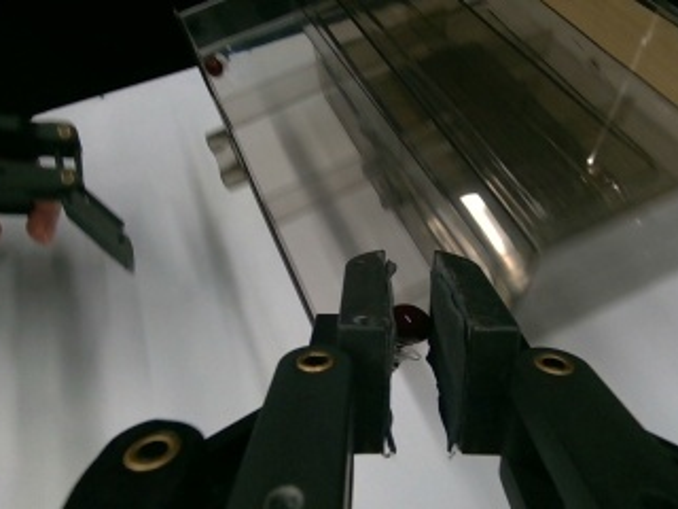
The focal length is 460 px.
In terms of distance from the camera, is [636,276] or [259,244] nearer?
[636,276]

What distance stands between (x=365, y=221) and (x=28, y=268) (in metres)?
0.222

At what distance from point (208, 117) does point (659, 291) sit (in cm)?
32.8

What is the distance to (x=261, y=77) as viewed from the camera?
0.366 m

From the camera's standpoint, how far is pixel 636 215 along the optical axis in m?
0.158

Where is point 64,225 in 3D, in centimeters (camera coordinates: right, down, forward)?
(-18.8, -2.0, 32.4)

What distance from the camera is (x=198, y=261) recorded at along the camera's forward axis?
11.53 inches

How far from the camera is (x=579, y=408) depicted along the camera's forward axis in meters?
0.061

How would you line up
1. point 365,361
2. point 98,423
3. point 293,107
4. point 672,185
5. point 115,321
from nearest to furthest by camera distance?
point 365,361 < point 672,185 < point 98,423 < point 115,321 < point 293,107

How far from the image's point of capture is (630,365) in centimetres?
22.1

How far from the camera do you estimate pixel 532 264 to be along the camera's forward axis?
0.154 m

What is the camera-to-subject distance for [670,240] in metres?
0.203

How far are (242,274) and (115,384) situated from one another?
0.091 meters

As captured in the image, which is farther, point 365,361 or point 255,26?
point 255,26

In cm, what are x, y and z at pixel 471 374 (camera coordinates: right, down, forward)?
(2.2, 2.0, 7.6)

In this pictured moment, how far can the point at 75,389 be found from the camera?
0.259 meters

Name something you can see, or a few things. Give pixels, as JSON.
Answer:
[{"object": "clear box", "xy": [465, 136]}]
